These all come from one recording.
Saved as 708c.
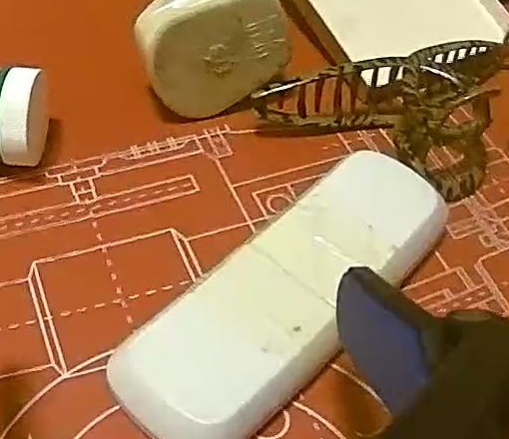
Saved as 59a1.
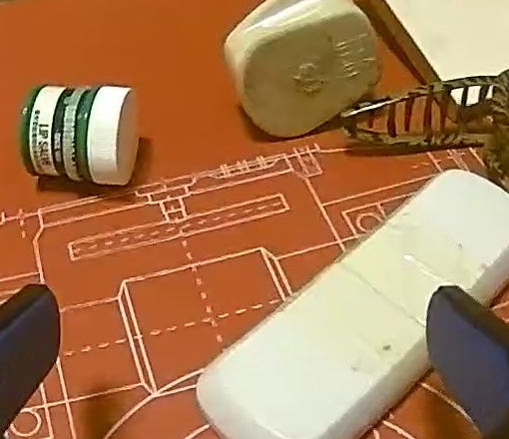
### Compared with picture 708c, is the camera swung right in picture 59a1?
no

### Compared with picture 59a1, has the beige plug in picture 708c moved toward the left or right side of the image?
left

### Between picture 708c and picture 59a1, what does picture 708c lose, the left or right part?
left

